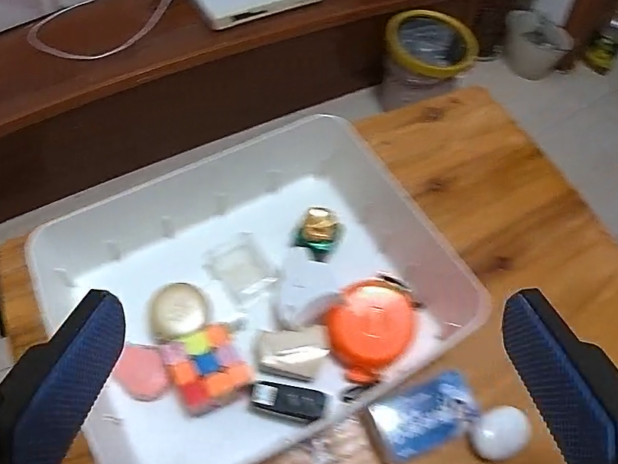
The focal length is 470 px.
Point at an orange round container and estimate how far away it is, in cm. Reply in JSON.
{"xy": [373, 325], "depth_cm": 36.5}
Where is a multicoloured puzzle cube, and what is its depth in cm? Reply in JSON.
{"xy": [208, 373], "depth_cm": 31.8}
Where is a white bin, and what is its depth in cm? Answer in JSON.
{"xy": [144, 238], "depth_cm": 42.4}
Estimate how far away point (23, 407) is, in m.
0.064
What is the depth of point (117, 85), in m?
1.003
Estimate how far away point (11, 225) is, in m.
1.129
